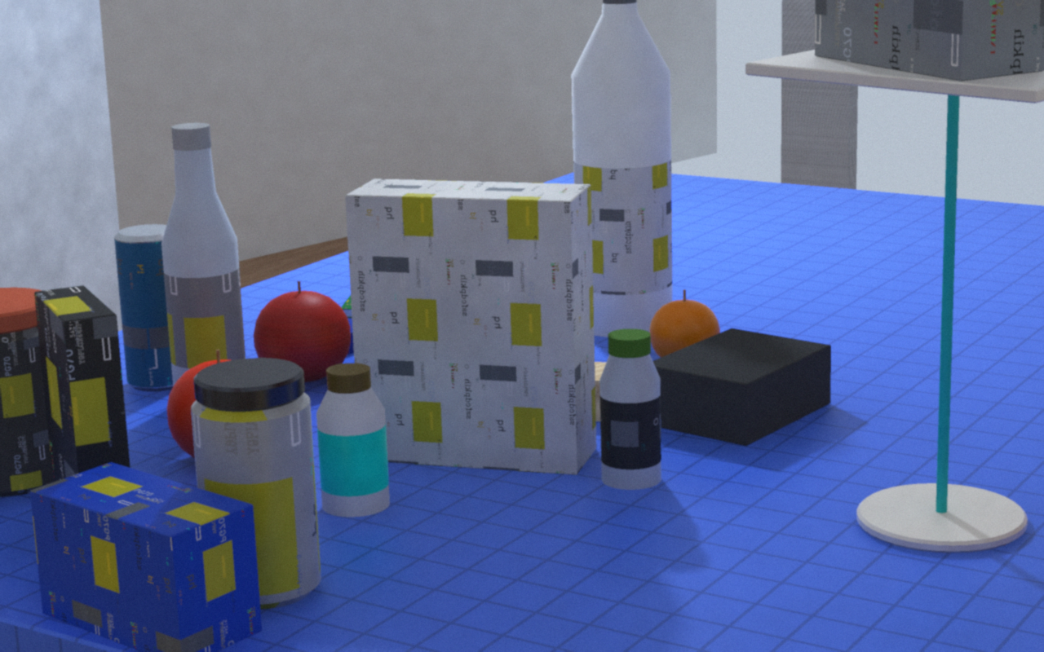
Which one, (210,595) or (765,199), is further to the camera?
(765,199)

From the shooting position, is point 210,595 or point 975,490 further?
point 975,490

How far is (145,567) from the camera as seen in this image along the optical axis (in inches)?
43.72

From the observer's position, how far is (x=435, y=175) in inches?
242.12

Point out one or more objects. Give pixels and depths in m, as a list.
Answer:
- box (742, 385): 1.440 m

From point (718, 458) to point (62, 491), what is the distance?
0.496 metres

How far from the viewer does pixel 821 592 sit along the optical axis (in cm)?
118.6

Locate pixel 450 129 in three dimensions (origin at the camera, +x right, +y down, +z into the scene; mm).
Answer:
(-227, -625, 6159)

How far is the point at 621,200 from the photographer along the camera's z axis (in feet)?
5.617

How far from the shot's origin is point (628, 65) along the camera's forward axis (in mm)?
1687

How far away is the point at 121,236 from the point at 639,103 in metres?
0.458

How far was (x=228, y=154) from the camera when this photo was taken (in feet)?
18.297

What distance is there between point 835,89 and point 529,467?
353.7 centimetres

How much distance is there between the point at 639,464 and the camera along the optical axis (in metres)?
1.365

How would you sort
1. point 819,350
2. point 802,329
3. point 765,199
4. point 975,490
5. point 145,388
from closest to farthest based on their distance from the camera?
point 975,490
point 819,350
point 145,388
point 802,329
point 765,199

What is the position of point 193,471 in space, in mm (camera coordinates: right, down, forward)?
(-243, 108, 1434)

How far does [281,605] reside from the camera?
1189 millimetres

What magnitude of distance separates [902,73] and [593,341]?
362 millimetres
